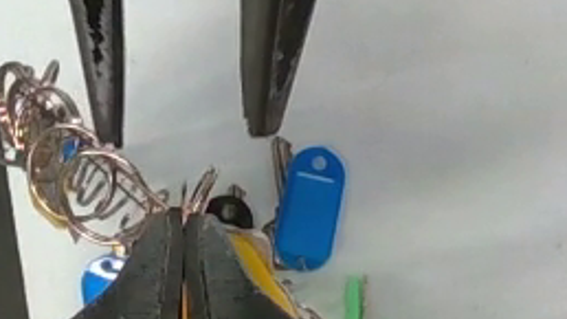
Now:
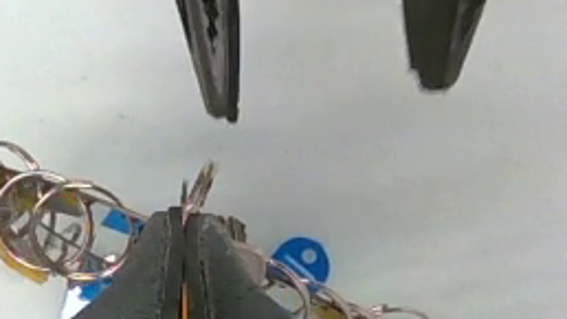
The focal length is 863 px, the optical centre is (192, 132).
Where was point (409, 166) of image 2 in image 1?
[426, 80]
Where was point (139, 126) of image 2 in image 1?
[149, 65]
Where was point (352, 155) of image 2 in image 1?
[367, 74]
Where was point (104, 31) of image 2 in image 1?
out of view
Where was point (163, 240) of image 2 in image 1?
on the gripper
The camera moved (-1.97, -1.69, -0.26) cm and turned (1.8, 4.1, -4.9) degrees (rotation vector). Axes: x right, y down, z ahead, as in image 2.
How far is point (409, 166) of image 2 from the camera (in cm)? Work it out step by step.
Same point in image 1: (426, 80)
Lens distortion: small
Corrected for the turn = (426, 80) rotated by (-1.8, -4.1, 4.9) degrees = (363, 125)
Parallax in x = 363 - 409 = -46 px
Pixels from centre = 363 - 192 = 171 px
Depth = (focal length × move right - pixels from centre × move ahead) / parallax = (863 × (-1.97) - 171 × (-0.26)) / (-46) = (-1700.11 - (-44.46)) / (-46) = -1655.65 / (-46) = 36.0 cm
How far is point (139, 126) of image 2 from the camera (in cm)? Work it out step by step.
Same point in image 1: (149, 65)
Lens distortion: small
Corrected for the turn = (149, 65) rotated by (-1.8, -4.1, 4.9) degrees = (92, 86)
Parallax in x = 92 - 139 = -47 px
Pixels from centre = 92 - 192 = -100 px
Depth = (focal length × move right - pixels from centre × move ahead) / parallax = (863 × (-1.97) - (-100) × (-0.26)) / (-47) = (-1700.11 - 26) / (-47) = -1726.11 / (-47) = 36.7 cm
